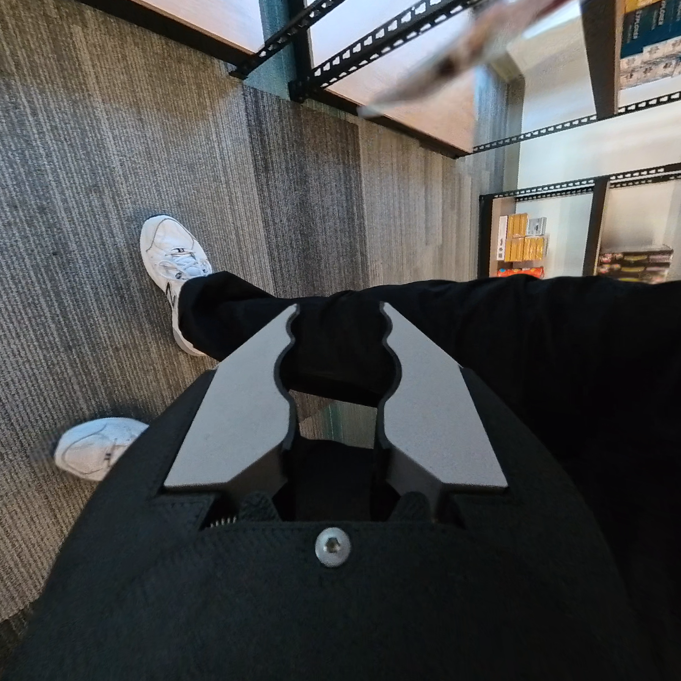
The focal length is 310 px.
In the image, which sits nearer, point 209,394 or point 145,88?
point 209,394

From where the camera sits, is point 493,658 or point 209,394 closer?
point 493,658

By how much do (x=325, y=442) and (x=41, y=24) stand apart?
0.751m

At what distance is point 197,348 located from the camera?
1.983 ft

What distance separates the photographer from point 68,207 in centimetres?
50.9

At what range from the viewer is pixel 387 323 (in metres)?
0.117

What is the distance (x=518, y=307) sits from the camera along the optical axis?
27.3cm

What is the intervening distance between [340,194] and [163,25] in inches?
22.46

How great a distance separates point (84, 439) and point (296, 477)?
0.432 m

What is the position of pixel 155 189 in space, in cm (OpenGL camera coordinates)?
(-36.4, 29.8, -60.0)

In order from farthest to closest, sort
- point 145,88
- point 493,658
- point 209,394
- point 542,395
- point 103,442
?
point 145,88, point 103,442, point 542,395, point 209,394, point 493,658

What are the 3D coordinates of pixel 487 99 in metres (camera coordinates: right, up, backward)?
(0.939, 1.537, -1.908)

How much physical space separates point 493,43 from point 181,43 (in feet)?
2.056

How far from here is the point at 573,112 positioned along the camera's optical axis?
2034 mm

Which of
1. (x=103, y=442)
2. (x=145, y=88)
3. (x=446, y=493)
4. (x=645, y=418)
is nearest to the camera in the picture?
(x=446, y=493)

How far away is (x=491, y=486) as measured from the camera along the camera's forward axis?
0.207ft

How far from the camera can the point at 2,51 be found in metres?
0.433

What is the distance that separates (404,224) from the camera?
1332 mm

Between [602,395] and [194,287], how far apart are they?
0.593 m

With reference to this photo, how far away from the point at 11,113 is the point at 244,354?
665 mm

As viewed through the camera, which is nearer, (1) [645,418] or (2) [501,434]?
(2) [501,434]

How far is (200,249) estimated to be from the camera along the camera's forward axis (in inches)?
24.61

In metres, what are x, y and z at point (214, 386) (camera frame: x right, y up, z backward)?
(-0.036, -0.013, -0.088)
